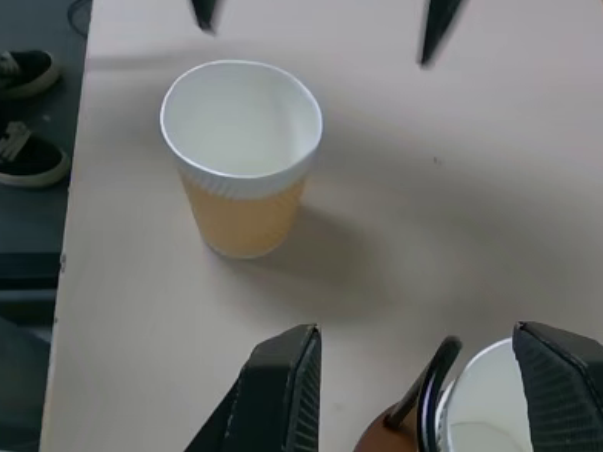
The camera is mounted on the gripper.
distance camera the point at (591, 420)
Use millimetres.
Estimated at 68 mm.
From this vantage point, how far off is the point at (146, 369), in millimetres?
Somewhere near 309 mm.
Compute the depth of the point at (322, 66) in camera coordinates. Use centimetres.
Approximately 42.7 cm.
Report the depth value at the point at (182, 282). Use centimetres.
I'd estimate 33.7 cm.
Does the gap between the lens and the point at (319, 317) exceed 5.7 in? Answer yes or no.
yes
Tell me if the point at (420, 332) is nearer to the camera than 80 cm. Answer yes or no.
yes
